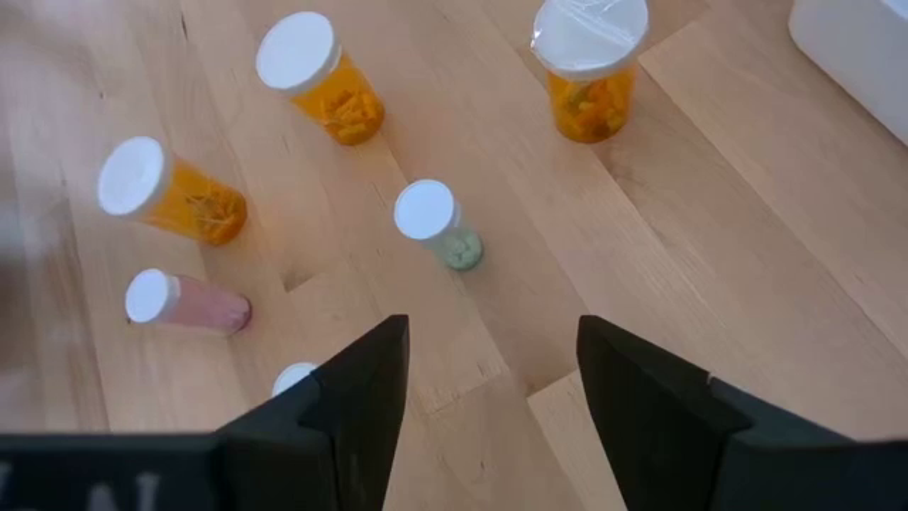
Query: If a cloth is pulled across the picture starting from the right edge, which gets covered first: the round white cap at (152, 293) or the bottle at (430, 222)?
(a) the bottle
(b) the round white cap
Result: a
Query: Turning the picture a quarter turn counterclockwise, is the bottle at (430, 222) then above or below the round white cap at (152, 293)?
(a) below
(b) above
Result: b
